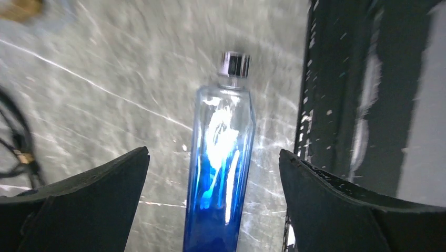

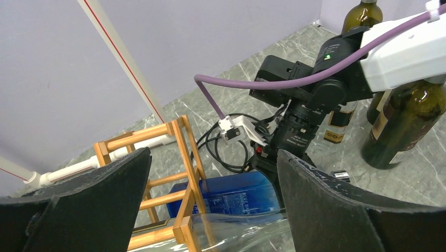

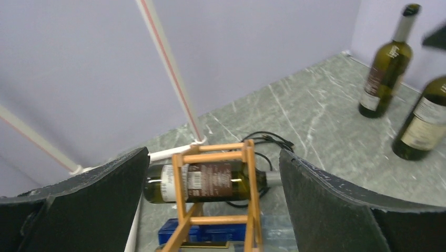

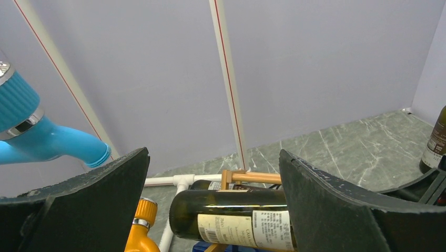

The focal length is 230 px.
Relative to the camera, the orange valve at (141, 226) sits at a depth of 0.26 metres.
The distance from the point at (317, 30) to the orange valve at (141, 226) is 0.66 metres.
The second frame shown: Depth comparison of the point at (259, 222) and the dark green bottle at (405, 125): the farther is the dark green bottle at (405, 125).
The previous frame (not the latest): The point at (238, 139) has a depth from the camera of 0.68 metres.
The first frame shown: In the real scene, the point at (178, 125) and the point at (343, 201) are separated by 0.23 metres, point to point.
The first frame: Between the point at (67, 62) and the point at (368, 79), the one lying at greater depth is the point at (67, 62).
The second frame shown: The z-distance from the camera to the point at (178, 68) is 0.67 metres.
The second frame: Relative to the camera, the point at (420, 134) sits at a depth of 0.36 metres.
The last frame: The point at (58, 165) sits 0.61 metres from the camera.
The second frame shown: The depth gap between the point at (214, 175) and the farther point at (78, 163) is 0.10 metres.
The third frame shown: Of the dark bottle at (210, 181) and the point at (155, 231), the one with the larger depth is the point at (155, 231).
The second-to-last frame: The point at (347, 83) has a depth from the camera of 0.76 metres.
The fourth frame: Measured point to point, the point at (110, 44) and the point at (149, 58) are 0.10 metres apart.
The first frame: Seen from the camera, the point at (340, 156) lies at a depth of 0.26 metres.
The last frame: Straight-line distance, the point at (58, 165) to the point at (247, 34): 0.63 metres.
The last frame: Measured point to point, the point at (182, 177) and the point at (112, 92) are 0.32 metres apart.
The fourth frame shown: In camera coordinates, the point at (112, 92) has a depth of 0.63 metres.
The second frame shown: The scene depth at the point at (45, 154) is 0.61 metres.
